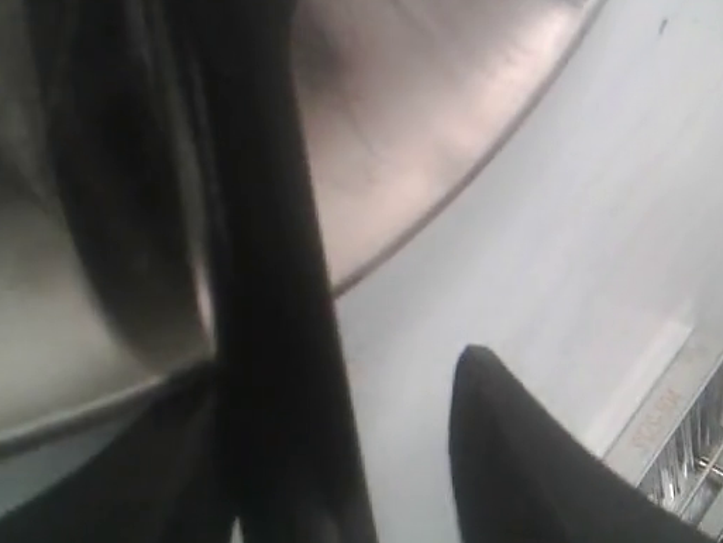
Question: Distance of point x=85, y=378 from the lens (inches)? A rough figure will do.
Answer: It's roughly 4 in from the lens.

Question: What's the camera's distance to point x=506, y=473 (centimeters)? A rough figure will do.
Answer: The camera is 8 cm from point x=506, y=473.

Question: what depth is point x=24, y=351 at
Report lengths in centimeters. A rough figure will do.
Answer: Point x=24, y=351 sits about 9 cm away.

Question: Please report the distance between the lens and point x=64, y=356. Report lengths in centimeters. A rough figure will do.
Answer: About 10 cm from the camera.

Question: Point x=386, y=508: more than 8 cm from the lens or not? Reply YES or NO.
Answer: YES.

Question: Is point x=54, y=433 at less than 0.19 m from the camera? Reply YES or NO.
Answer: YES.

